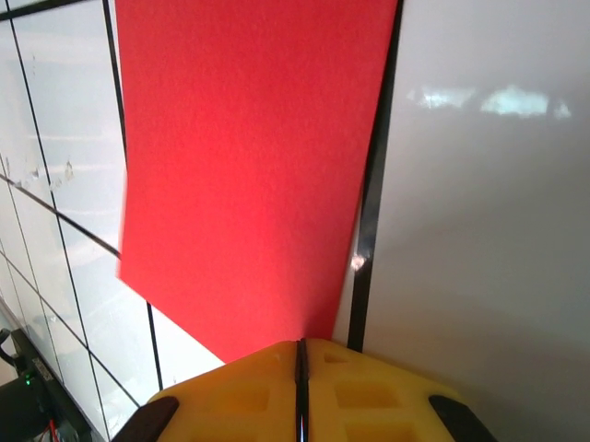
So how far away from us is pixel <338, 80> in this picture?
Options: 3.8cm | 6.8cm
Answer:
6.8cm
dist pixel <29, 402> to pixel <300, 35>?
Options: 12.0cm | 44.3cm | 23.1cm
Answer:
44.3cm
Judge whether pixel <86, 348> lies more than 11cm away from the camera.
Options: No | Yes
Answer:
Yes
